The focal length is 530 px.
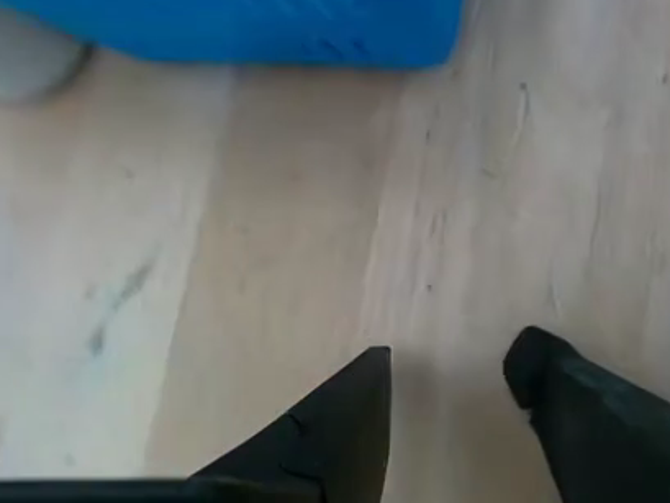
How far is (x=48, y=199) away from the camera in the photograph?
0.14 m

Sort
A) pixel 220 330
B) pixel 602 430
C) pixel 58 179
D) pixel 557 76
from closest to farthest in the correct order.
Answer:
pixel 602 430 → pixel 557 76 → pixel 220 330 → pixel 58 179

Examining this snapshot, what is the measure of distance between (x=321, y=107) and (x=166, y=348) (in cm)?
6.2

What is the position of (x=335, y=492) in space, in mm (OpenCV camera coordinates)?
(0, 28, 61)

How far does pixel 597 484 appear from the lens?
0.07 metres

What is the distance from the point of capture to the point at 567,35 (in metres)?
0.09

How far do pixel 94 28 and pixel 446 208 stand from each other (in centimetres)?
8.1

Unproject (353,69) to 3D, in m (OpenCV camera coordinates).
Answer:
(0.004, -0.037, 0.109)

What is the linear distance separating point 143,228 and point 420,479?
0.267ft

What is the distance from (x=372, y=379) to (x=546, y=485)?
0.04 meters

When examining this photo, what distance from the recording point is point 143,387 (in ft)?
0.40

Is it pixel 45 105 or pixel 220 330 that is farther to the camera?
pixel 45 105

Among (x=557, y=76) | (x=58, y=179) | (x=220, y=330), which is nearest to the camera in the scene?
(x=557, y=76)

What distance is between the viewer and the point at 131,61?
0.439 feet

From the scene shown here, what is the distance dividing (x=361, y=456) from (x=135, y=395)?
6.9 centimetres

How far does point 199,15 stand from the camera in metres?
0.10

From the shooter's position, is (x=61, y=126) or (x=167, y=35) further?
(x=61, y=126)

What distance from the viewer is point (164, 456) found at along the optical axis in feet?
0.39

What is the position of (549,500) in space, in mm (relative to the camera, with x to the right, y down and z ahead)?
(37, 43, 86)

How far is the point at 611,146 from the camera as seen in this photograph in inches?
3.46

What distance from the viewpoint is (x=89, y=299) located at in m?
0.13

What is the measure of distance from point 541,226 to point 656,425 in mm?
40

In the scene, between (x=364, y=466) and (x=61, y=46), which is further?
(x=61, y=46)
